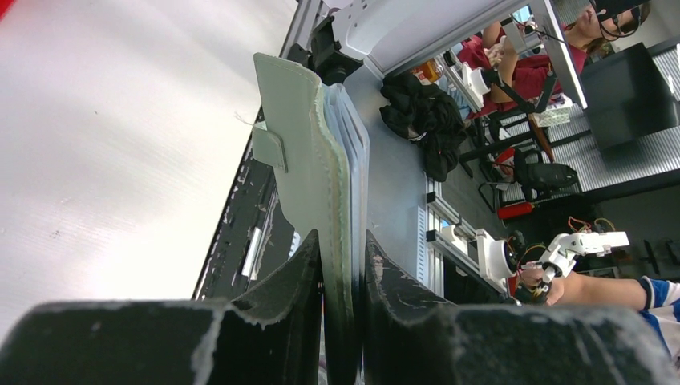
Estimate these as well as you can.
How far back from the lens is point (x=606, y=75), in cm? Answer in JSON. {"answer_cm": 385.2}
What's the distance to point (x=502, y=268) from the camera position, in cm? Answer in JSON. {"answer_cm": 99.3}
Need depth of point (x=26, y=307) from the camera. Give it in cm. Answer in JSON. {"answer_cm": 28.8}
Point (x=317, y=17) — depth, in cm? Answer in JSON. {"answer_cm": 76.7}
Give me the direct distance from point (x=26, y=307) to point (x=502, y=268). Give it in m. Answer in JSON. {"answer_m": 1.014}
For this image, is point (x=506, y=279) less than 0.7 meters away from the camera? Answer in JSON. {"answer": false}
